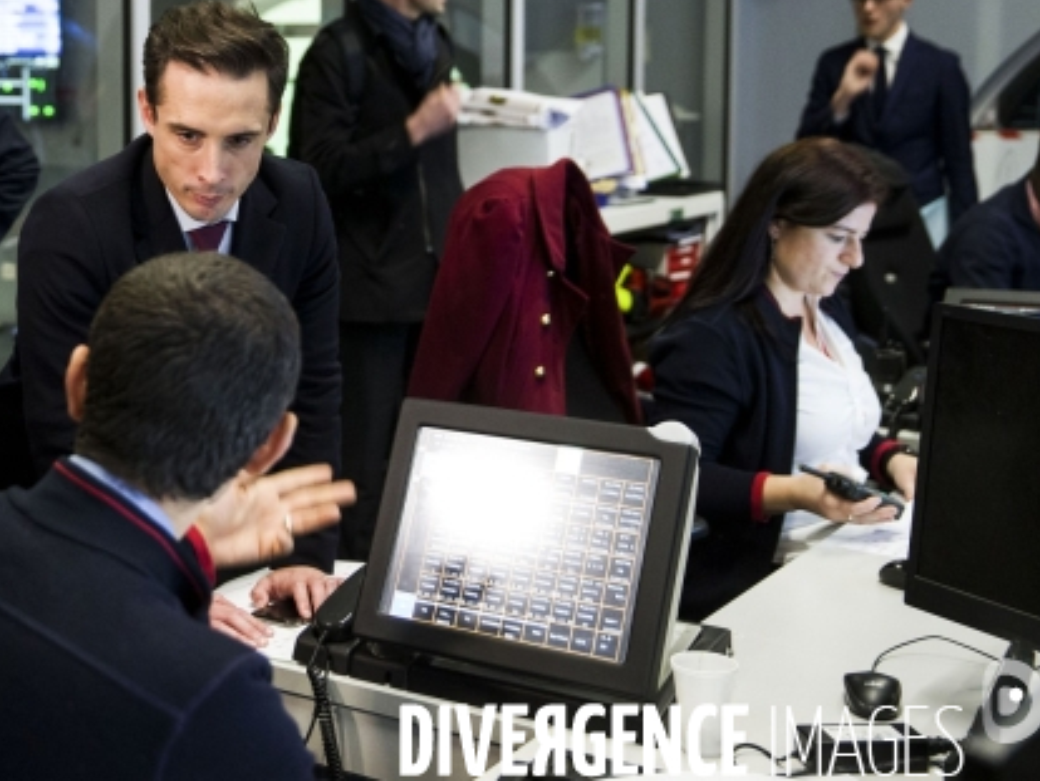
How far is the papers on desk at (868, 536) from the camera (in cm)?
267.4
